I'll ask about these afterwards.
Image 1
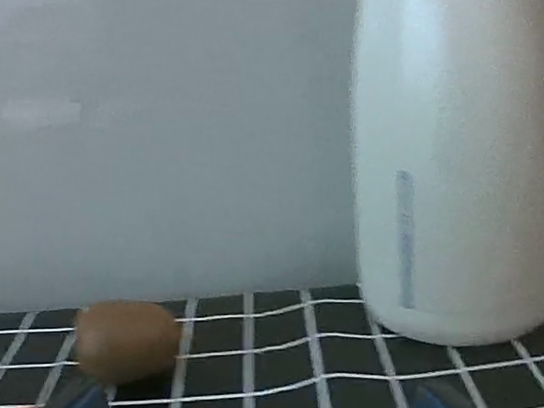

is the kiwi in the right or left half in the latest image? left
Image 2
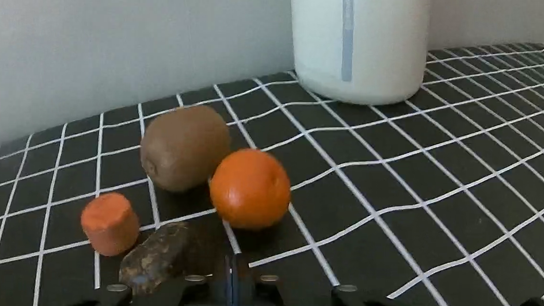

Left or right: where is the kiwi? left
